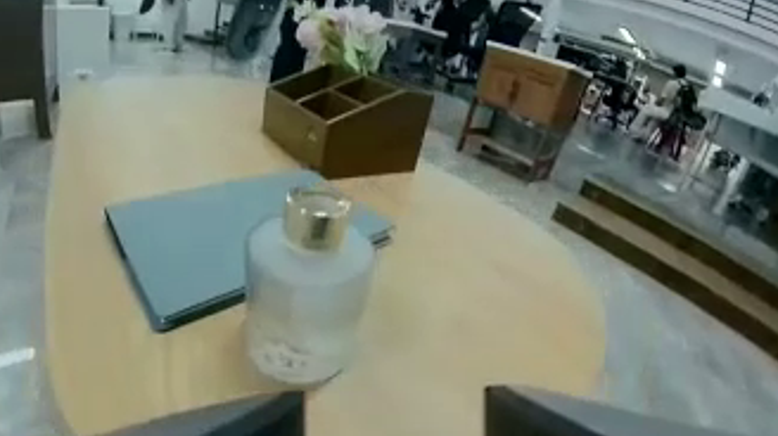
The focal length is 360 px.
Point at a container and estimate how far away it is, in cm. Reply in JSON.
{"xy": [304, 297], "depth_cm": 15.6}
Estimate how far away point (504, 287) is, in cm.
30.7
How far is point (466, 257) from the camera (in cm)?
33.9
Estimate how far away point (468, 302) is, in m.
0.279
